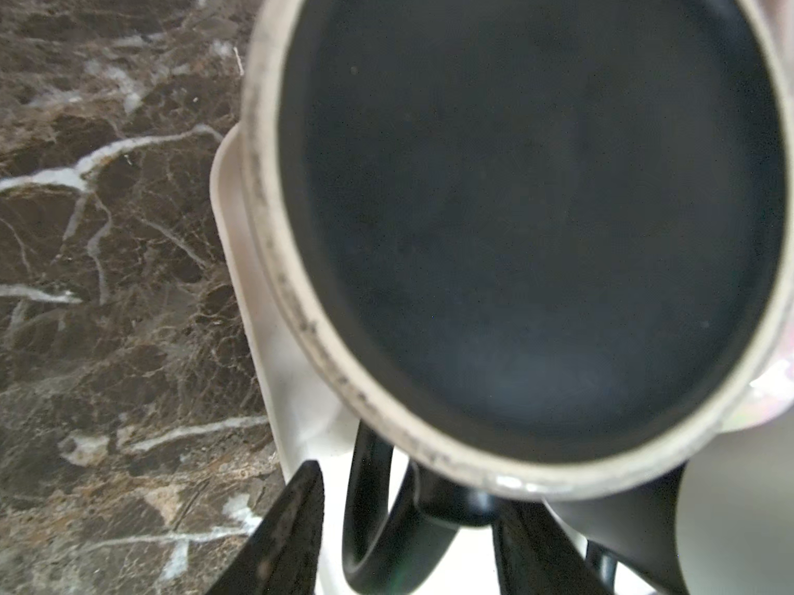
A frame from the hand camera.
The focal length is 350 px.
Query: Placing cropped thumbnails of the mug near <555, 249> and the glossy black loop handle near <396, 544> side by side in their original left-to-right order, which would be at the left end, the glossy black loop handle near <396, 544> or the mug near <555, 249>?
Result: The glossy black loop handle
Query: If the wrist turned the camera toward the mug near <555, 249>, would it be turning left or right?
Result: Right
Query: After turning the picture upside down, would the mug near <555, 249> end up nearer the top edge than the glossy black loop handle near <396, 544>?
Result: No
